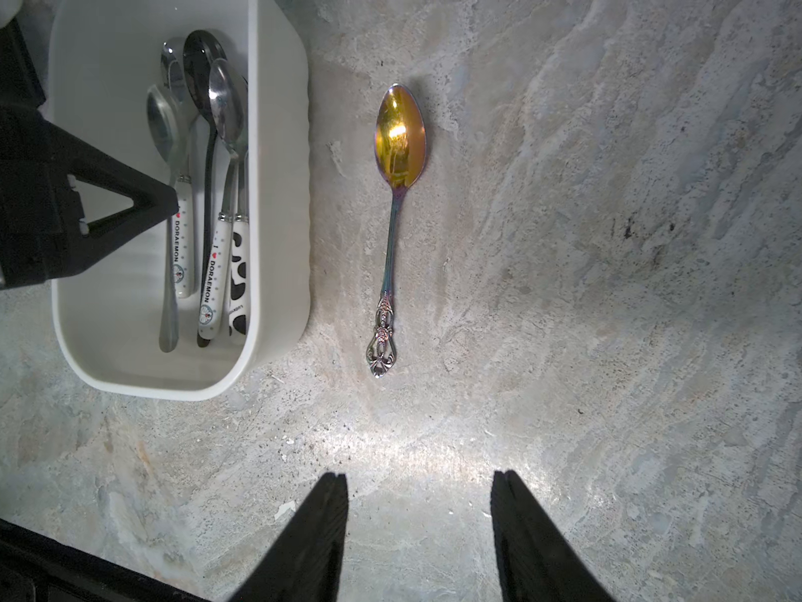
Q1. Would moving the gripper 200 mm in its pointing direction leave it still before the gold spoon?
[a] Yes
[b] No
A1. b

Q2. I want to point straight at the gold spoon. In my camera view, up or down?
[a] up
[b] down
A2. a

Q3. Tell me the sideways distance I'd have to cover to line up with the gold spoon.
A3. 7 mm to the left

